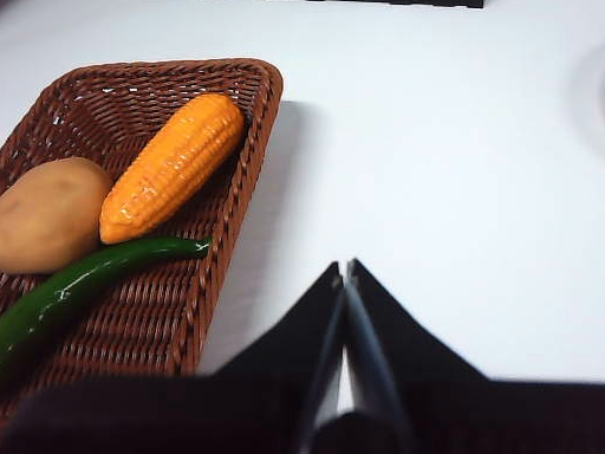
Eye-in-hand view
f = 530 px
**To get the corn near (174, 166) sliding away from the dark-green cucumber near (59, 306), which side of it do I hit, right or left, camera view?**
Left.

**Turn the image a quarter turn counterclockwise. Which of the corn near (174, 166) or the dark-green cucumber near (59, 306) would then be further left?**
The corn.

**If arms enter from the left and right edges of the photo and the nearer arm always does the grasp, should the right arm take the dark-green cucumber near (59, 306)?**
No.

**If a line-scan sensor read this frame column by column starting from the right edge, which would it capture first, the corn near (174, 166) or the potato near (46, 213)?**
The corn.

